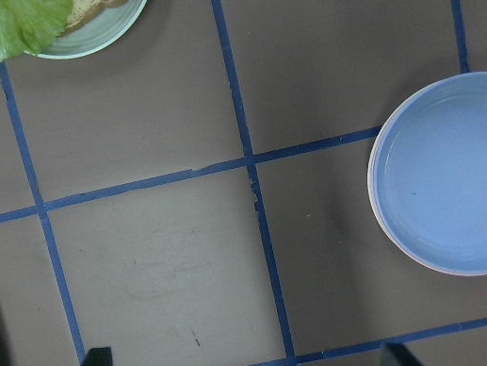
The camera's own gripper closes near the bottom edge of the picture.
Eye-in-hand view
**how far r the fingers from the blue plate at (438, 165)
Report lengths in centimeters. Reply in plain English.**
Measured at the fingertips, my distance to the blue plate at (438, 165) is 40.1 centimetres.

